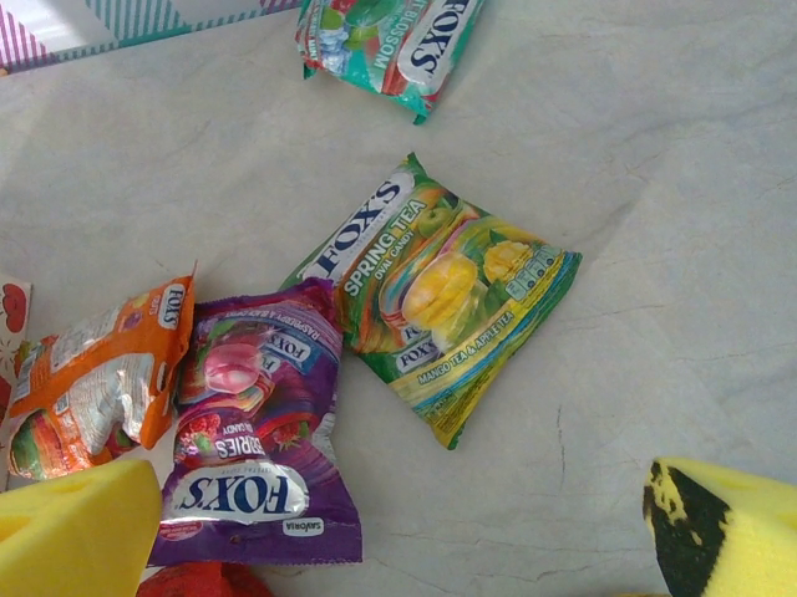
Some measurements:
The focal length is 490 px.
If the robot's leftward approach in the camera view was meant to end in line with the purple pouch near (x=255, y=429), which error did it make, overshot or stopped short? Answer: Stopped short
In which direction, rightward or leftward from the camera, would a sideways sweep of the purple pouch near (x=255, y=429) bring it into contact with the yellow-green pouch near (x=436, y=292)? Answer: Rightward
